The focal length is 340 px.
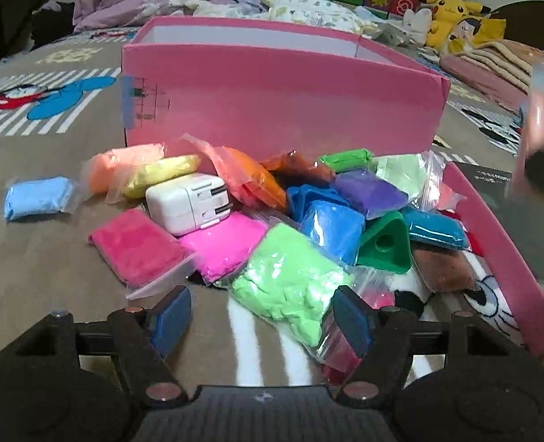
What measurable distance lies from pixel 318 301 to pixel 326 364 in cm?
3.0

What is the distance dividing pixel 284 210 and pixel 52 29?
5.083 ft

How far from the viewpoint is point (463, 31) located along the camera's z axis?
4.038 feet

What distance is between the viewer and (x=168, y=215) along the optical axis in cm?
18.7

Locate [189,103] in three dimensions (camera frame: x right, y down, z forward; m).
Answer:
(-0.058, -0.082, 0.220)

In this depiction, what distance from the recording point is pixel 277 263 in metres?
0.17

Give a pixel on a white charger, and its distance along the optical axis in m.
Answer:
[189,202], 0.191 m

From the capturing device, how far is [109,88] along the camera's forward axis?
0.41 metres

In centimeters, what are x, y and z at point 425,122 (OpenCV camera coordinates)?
(14.0, -8.8, 27.4)

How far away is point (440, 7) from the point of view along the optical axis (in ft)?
4.59

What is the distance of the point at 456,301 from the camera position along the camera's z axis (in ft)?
0.64

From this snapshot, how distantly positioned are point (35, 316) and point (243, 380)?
0.11m

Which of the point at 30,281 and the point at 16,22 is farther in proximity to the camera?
the point at 16,22

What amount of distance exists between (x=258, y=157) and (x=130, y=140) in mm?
98

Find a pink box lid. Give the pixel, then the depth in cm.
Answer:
(504, 254), 21.4 cm

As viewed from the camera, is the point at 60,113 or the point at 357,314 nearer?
the point at 357,314

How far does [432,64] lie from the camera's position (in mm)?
1119

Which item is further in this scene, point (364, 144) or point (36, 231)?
point (364, 144)

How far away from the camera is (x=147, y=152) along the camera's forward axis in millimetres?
213
